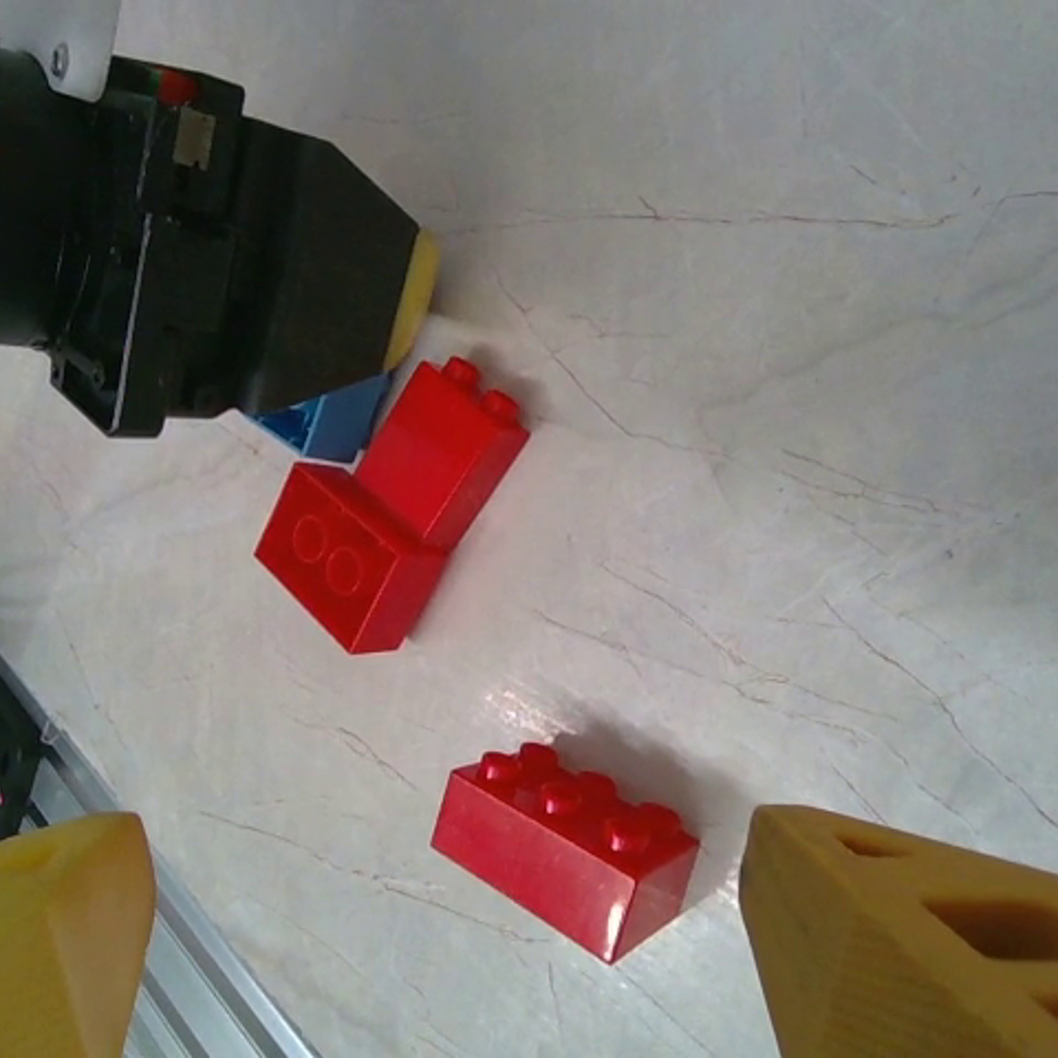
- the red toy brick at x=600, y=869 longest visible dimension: 0.055 m
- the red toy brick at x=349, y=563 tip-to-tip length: 0.051 m
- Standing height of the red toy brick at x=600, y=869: 0.031 m
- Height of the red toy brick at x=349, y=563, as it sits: 0.023 m
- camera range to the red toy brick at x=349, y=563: 0.230 m
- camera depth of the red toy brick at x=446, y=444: 0.219 m
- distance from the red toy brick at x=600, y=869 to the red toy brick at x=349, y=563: 0.100 m
